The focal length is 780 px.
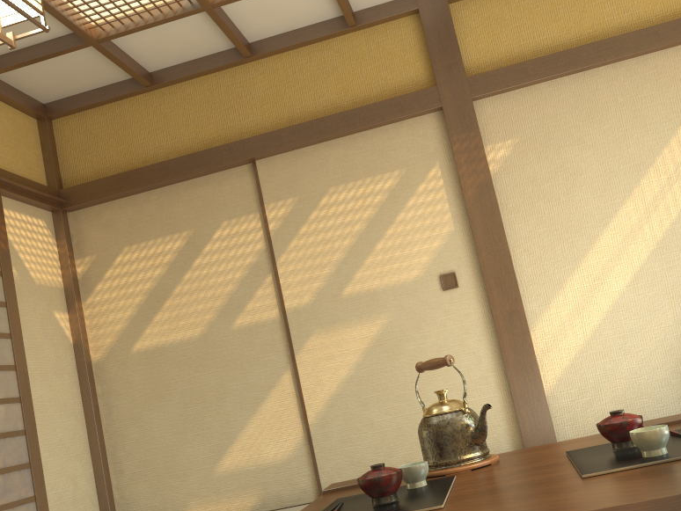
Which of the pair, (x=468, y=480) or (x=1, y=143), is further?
(x=1, y=143)

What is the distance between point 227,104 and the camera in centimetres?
529

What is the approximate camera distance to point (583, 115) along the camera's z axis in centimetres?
479

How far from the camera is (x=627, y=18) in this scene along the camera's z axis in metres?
4.81

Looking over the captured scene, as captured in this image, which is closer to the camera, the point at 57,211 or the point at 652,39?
the point at 652,39

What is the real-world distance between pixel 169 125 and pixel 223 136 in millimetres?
404

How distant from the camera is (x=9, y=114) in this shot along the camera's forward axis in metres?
5.16

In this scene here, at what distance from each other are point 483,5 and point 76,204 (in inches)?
118

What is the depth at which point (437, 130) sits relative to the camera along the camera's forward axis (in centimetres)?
497

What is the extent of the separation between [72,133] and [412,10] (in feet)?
8.12

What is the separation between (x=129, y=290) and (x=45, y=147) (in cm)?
117

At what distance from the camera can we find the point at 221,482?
4.98 metres

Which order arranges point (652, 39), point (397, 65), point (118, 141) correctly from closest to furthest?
point (652, 39) < point (397, 65) < point (118, 141)

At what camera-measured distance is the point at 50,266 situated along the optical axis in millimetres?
5180

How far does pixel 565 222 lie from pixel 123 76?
306 centimetres

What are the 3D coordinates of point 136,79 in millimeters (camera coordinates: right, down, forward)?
(-1342, -1159, 5215)

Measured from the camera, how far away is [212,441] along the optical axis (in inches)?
198

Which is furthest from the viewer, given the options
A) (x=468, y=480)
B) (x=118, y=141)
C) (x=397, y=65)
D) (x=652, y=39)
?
(x=118, y=141)

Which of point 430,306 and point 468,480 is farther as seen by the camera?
point 430,306

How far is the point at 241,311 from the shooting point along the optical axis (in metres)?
5.11

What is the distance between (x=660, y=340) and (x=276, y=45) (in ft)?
9.99

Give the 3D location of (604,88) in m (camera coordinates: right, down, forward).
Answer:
(1.62, -1.03, 4.79)

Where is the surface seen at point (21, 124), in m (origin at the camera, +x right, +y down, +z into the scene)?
(-2.12, -0.87, 5.28)
